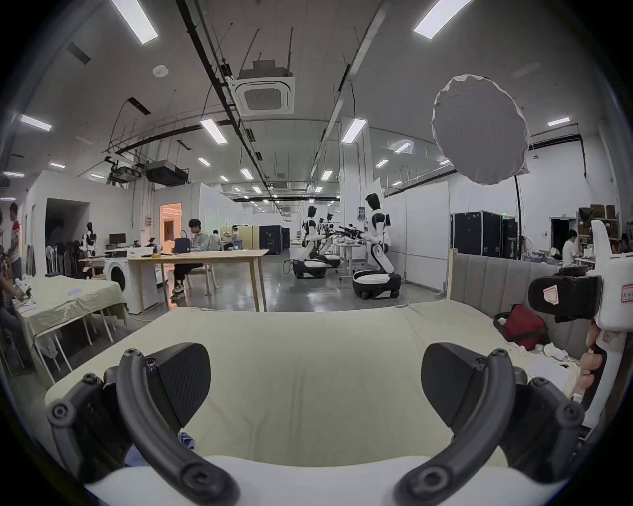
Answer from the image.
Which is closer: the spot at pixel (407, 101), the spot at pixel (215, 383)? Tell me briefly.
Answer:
Closer: the spot at pixel (215, 383)
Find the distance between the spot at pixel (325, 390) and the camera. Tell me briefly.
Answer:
Maybe 0.47 m.
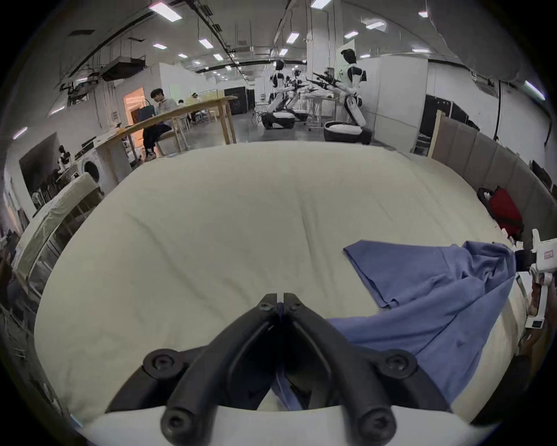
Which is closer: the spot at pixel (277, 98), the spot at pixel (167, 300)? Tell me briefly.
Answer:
Closer: the spot at pixel (167, 300)
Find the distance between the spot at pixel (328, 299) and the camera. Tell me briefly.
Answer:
Maybe 0.21 m.
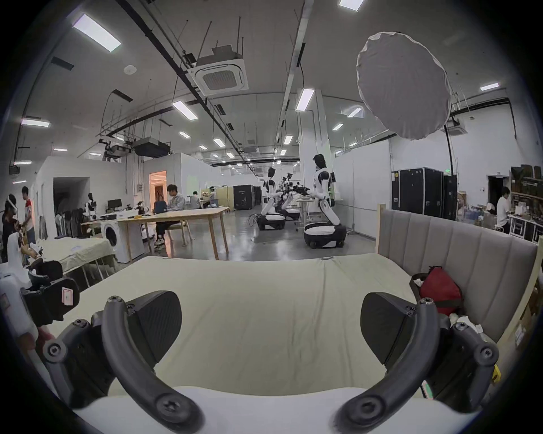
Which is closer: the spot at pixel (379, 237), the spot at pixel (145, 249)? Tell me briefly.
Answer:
Closer: the spot at pixel (379, 237)
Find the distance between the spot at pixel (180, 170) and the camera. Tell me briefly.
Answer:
Maybe 6.07 m.
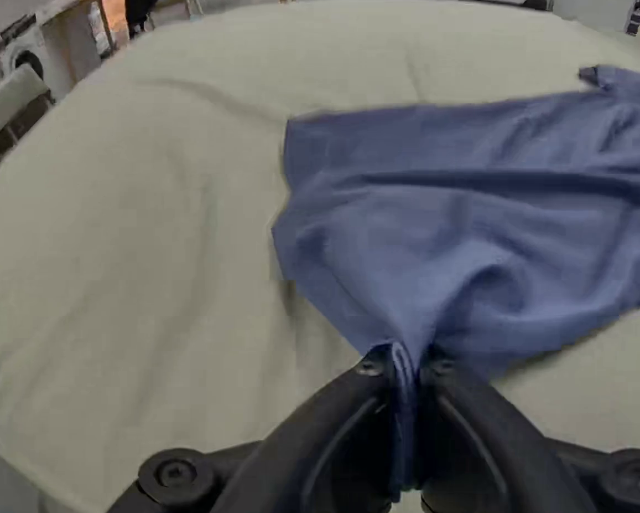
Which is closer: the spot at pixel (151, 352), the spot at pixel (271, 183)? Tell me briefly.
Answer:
Closer: the spot at pixel (151, 352)
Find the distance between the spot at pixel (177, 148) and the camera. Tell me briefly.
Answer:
Maybe 0.33 m.
